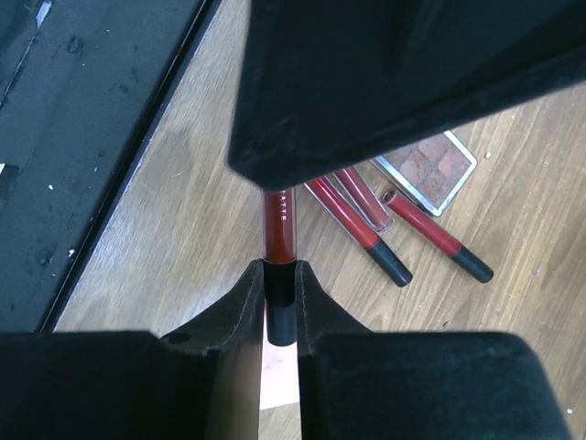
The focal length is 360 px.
From this vantage point, how far off is the dark-red tube near 281,225? Use a full sentence.
Answer:
From the lens, the dark-red tube near 281,225 is about 0.133 m away.
The point at 20,323 or the point at 399,239: which one is farther away from the camera? Use a full sentence.
Answer:
Of the point at 20,323 and the point at 399,239, the one with the larger depth is the point at 399,239.
Find the depth of the pink-brown palette near 428,169. Use a full sentence.
Answer:
The scene depth at the pink-brown palette near 428,169 is 0.242 m.
How far back from the lens is the point at 417,104? Use a full sentence.
Answer:
The point at 417,104 lies at roughly 0.047 m from the camera.
0.1 m — is the point at 165,30 closer than that to the camera?
Answer:
No.
